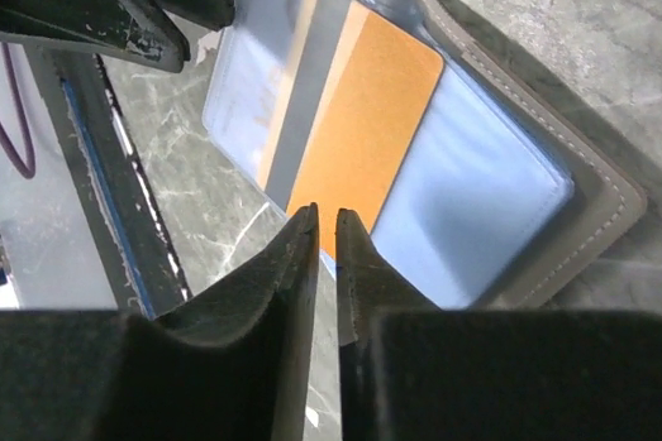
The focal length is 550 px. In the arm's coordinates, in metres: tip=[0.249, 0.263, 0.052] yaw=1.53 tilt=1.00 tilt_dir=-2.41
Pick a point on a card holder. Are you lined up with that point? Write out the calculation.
Card holder: at (603, 211)
Going straight down, the gripper lands at: (390, 200)
Gap right in the picture ~ 0.060 m
Gap up in the picture ~ 0.009 m
Picture right, in the arm's axes = (cos(yaw), sin(yaw)) = (cos(1.53), sin(1.53)) = (0.041, 0.999)
Picture up, in the arm's axes = (-sin(yaw), cos(yaw)) = (-0.999, 0.041)
Move = gap right * picture right + gap up * picture up = 0.060 * (0.041, 0.999) + 0.009 * (-0.999, 0.041) = (-0.007, 0.060) m
Goal = tip + move = (0.249, 0.263) + (-0.007, 0.060) = (0.242, 0.323) m
Length of the move = sqrt((-0.007)**2 + 0.060**2) = 0.060 m
Lined up (within 0.02 m)? 0.060 >= 0.02, so no
